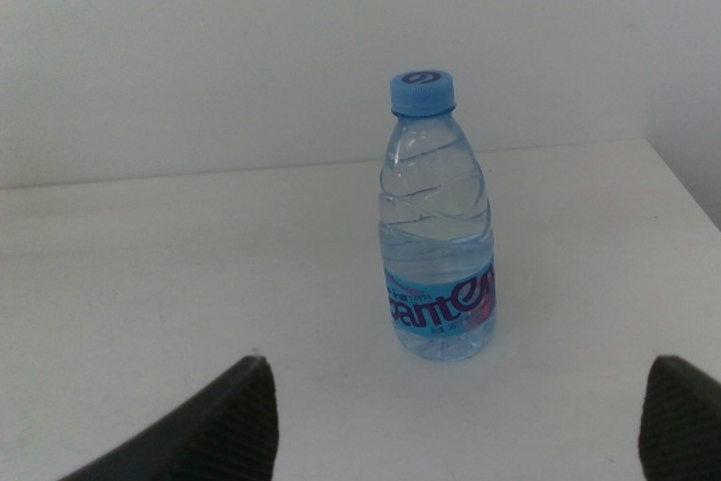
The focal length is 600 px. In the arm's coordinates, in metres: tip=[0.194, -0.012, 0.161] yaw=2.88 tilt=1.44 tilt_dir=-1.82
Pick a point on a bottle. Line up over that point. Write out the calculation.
Bottle: at (434, 205)
Going straight down, the gripper lands: below the picture
Gap right in the picture ≈ -0.007 m
Gap up in the picture ≈ 0.197 m
Picture right, in the arm's axes = (cos(yaw), sin(yaw)) = (cos(2.88), sin(2.88)) = (-0.966, 0.259)
Picture up, in the arm's axes = (-sin(yaw), cos(yaw)) = (-0.259, -0.966)
Move = gap right × picture right + gap up × picture up = -0.007 × (-0.966, 0.259) + 0.197 × (-0.259, -0.966) = (-0.044, -0.192) m
New position = tip + move = (0.194, -0.012) + (-0.044, -0.192) = (0.150, -0.204) m
Length of the move = √((-0.044)² + (-0.192)²) = 0.197 m
Lined up already (within 0.02 m)? 0.197 ≥ 0.02, so no
